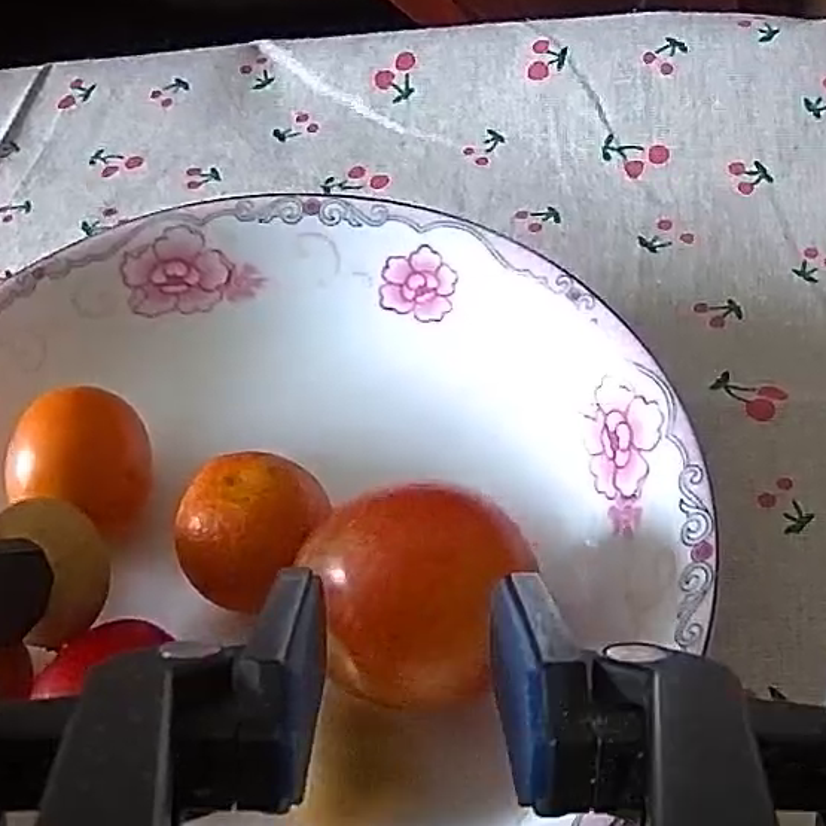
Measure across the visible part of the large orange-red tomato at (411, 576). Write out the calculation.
Actual size ≈ 3.9 cm
Opposite edges: (361, 697), (450, 486)
Size in the image = √((450 − 361)² + (697 − 486)²) = 229 px
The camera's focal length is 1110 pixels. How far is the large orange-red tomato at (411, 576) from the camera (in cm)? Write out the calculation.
Depth = focal length × actual size / size in the image = 1110 × 3.9 / 229 = 18.9 cm
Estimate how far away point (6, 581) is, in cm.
16.2
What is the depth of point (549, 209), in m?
0.301
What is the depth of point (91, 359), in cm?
25.7
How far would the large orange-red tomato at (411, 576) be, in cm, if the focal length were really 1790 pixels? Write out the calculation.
Depth = focal length × actual size / size in the image = 1790 × 3.9 / 229 = 30.5 cm
